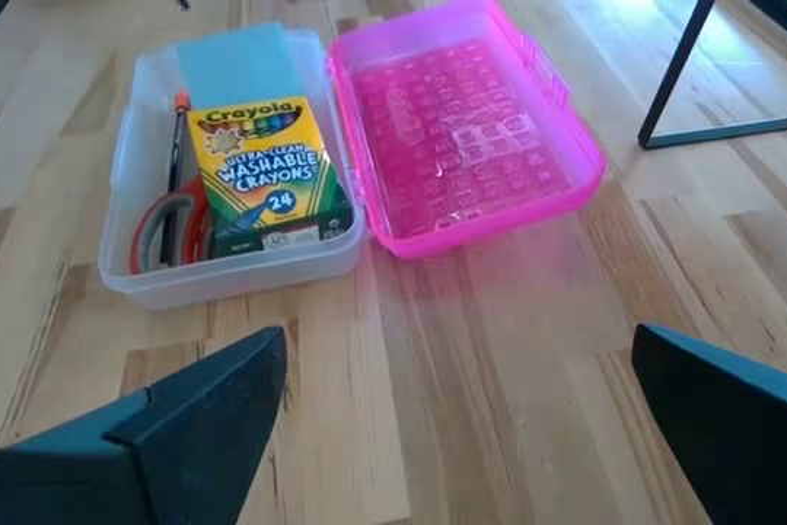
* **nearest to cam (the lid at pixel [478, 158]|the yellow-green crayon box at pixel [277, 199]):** yellow-green crayon box
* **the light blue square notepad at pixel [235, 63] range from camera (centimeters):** 30.6
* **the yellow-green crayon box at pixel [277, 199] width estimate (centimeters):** 6.8
